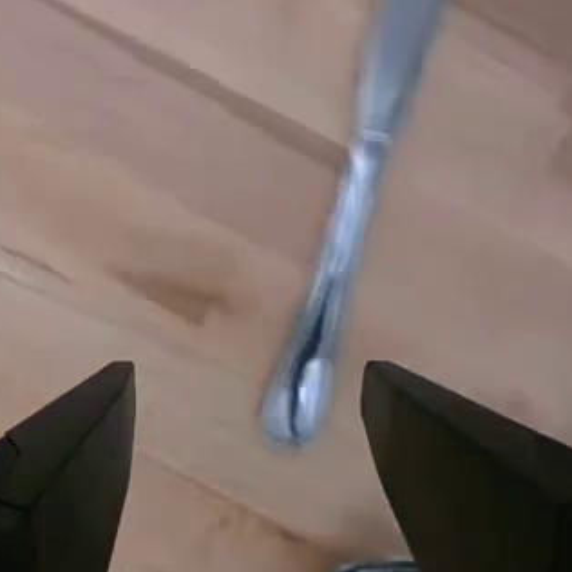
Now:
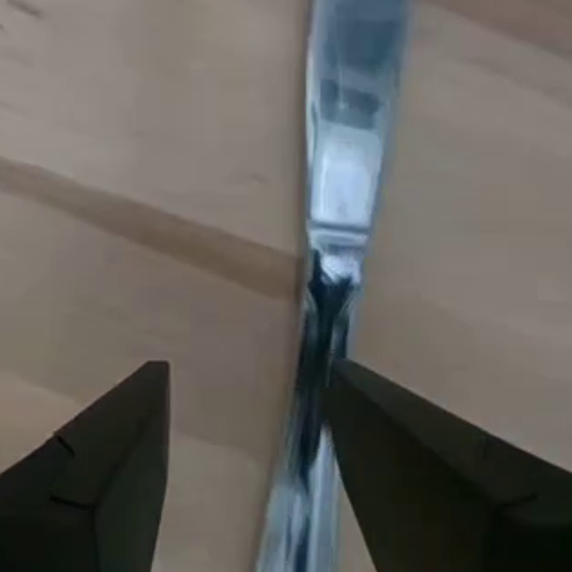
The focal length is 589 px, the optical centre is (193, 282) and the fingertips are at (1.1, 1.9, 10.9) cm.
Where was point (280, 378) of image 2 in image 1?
[318, 215]
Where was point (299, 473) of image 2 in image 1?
[325, 296]
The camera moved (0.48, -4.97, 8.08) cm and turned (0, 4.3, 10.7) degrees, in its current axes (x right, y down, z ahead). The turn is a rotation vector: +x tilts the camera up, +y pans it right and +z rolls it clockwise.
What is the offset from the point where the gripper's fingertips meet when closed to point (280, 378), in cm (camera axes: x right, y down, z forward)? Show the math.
Match in image 1: (318, 215)
Lens distortion: small
With the camera's turn undone = (318, 215) rotated by (0, -4.3, -10.7) degrees = (258, 198)
Shift in y = 198 − 378 = -180 px
Pixels from centre = 198 − 282 = -84 px
Depth = (focal length × move down − pixels from centre × move ahead) / shift = (589 × (-4.97) − (-84) × 8.08) / (-180) = (-2927.33 − (-678.72)) / (-180) = -2248.61 / (-180) = 12.5 cm
Right of the camera = (x − centre x) × depth / focal length = (280 − 193) × 12.5 / 589 = 1.8 cm
Down from the camera = (y − centre y) × depth / focal length = (378 − 282) × 12.5 / 589 = 2.0 cm
From the fingertips = (right, down, depth) − fingertips = (1.8, 2.0, 12.5) − (1.1, 1.9, 10.9) = (0.7, 0.1, 1.6) cm
Would closing now pinch that exact spot? maybe
